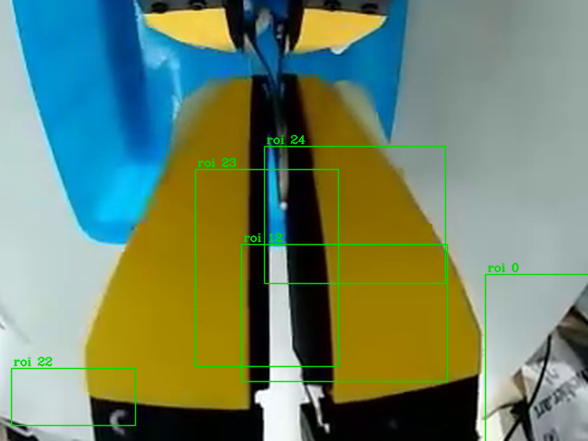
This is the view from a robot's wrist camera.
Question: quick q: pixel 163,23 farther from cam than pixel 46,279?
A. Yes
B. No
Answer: B. No

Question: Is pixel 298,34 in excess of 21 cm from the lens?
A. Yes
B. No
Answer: B. No

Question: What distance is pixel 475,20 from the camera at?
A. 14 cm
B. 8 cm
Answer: A. 14 cm

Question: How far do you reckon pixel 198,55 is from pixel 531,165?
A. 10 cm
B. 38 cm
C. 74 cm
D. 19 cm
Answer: D. 19 cm

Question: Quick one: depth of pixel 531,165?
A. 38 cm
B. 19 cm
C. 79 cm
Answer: B. 19 cm

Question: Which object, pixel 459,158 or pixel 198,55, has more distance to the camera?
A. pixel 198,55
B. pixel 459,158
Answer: B. pixel 459,158

